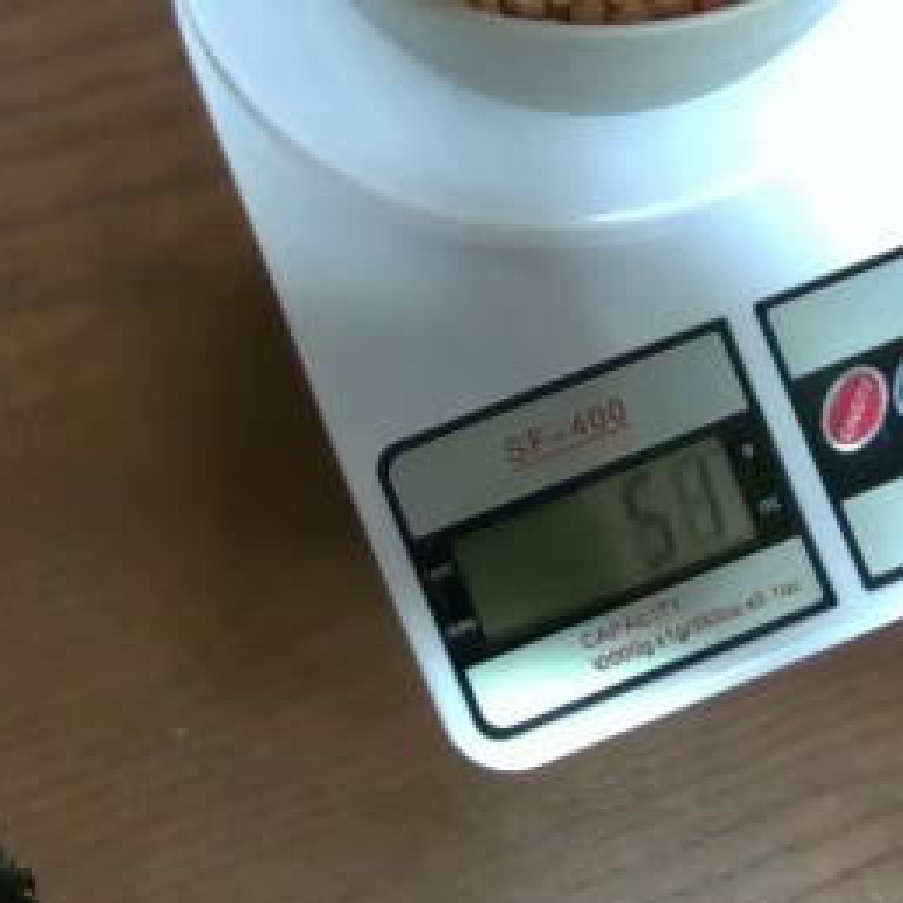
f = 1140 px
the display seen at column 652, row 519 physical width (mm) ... 20
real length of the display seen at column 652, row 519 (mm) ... 51
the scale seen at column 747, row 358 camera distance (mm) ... 207
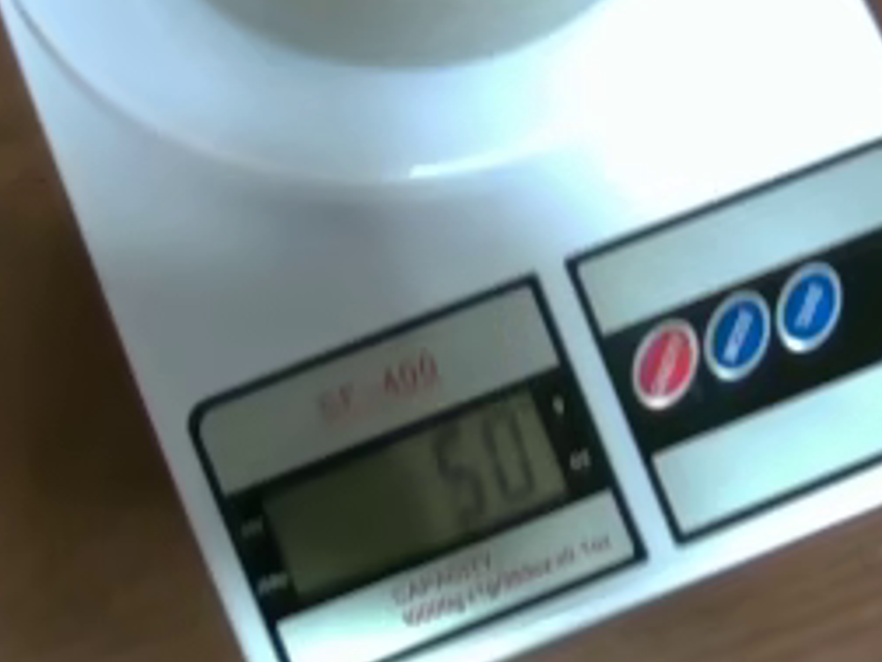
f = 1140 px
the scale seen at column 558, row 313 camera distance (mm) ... 206
